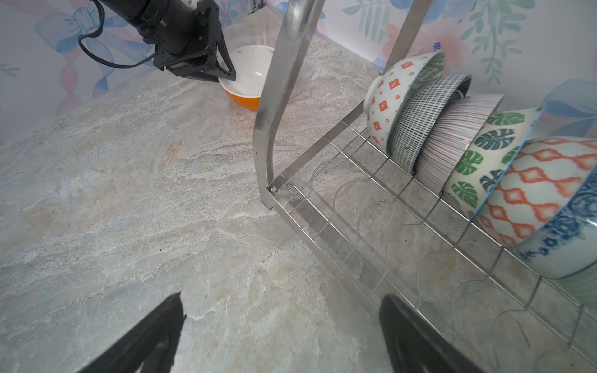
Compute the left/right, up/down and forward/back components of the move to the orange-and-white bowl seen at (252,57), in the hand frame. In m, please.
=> left: 0.048, up: 0.112, forward: 0.365
